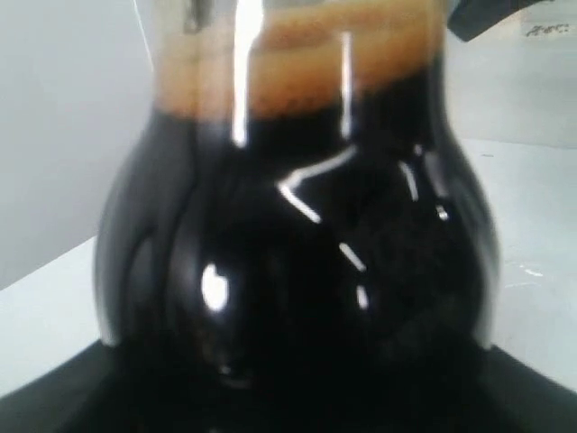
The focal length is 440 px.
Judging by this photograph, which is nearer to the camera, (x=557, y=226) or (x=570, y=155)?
(x=557, y=226)

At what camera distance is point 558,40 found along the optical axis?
1.006m

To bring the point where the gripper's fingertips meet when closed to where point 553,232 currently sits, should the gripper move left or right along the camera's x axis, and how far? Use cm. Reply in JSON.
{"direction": "right", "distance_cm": 26.1}

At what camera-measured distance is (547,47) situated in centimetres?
97.3

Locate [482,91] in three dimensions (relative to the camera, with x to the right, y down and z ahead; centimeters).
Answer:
(36.0, -19.3, 82.2)

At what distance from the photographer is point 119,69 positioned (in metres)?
0.970

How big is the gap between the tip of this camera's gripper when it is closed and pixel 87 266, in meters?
0.454

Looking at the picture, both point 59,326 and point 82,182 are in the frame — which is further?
point 82,182

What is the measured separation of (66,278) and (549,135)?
66.2cm

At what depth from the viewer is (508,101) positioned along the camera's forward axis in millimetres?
766

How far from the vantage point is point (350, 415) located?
2.46 inches

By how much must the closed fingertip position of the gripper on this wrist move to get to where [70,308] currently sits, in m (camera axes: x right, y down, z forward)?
(-0.217, 0.079, 0.326)

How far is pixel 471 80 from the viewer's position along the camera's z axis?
882 millimetres

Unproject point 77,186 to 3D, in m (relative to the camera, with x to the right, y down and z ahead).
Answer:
(-0.439, -0.022, 0.935)

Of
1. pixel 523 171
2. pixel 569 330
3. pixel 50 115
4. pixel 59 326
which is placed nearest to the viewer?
pixel 569 330

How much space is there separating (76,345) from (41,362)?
0.029 metres

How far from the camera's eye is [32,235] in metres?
0.889

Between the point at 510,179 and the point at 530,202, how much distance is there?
0.203 feet

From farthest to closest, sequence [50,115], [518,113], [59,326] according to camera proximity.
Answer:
[50,115] > [518,113] > [59,326]

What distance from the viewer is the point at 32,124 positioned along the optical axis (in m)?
0.851

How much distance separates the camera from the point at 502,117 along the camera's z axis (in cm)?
72.2

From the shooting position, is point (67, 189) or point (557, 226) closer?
point (557, 226)

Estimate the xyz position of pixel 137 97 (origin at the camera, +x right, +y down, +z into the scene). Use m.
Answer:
(-0.341, -0.225, 1.018)

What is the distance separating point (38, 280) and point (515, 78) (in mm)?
850

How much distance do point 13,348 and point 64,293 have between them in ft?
0.246

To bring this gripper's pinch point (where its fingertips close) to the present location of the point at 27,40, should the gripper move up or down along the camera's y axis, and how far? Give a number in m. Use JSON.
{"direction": "up", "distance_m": 0.316}

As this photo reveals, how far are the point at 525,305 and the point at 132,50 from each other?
0.918 meters
